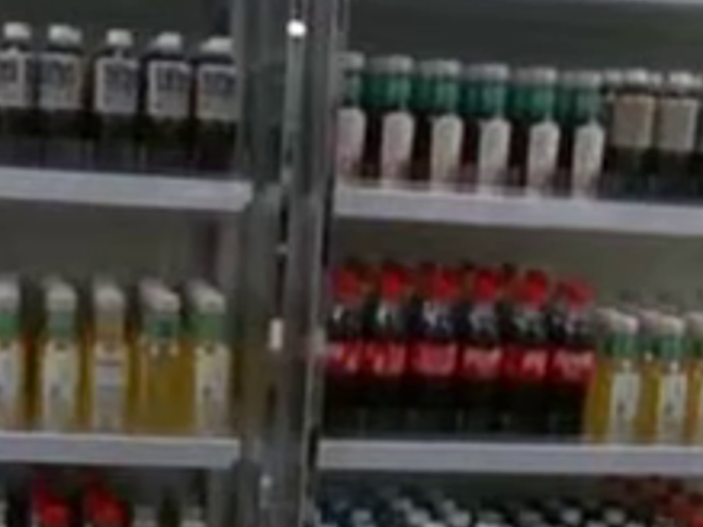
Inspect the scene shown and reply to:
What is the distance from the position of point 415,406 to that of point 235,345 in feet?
0.94

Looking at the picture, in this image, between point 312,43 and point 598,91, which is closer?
point 312,43

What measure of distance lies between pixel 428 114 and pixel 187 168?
36.5cm

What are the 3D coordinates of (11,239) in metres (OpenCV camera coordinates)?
(-0.557, -0.040, 1.673)

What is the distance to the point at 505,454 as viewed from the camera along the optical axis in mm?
1578

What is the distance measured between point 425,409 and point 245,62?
570 mm

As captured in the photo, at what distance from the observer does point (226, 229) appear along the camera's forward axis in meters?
1.75

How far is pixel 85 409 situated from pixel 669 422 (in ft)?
2.86

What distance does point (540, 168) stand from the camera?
5.432 ft

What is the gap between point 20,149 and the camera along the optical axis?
4.714 feet

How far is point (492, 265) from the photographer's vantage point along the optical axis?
1.93 m

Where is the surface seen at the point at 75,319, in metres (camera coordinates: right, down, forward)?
(-0.385, 0.078, 1.438)

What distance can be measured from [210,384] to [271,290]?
0.17 meters

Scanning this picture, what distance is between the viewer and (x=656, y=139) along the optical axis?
1.71 metres

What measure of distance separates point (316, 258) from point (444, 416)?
0.36 metres

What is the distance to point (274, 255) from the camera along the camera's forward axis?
1.42 meters

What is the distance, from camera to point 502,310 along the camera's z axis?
1641mm

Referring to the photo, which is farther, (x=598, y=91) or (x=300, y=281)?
(x=598, y=91)

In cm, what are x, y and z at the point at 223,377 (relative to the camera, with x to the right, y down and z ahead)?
(-18.4, 16.1, 148.8)

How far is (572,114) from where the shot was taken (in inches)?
66.00
